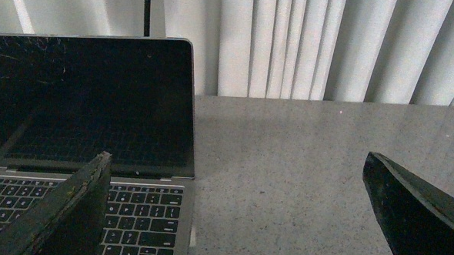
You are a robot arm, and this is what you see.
how far is the laptop near [51, 101] in front of gripper along the direction its pointing
A rough figure will do. Write numbers in words.
twenty-three centimetres
I need to center on the laptop near [51, 101]. Shift left or right?
left
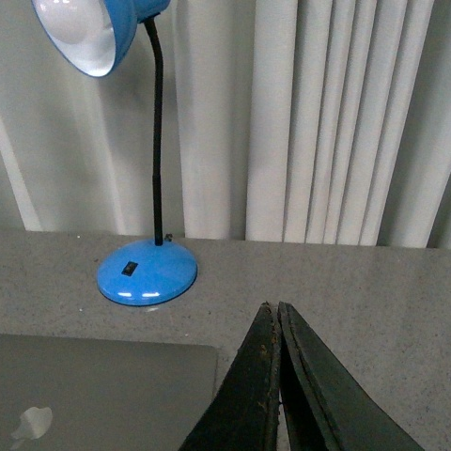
how far is the laptop near [12, 392] in front of gripper along the direction its pointing
A rough figure will do. Write numbers in words.
sixteen centimetres
I need to center on the laptop near [12, 392]. Shift left or right?
left
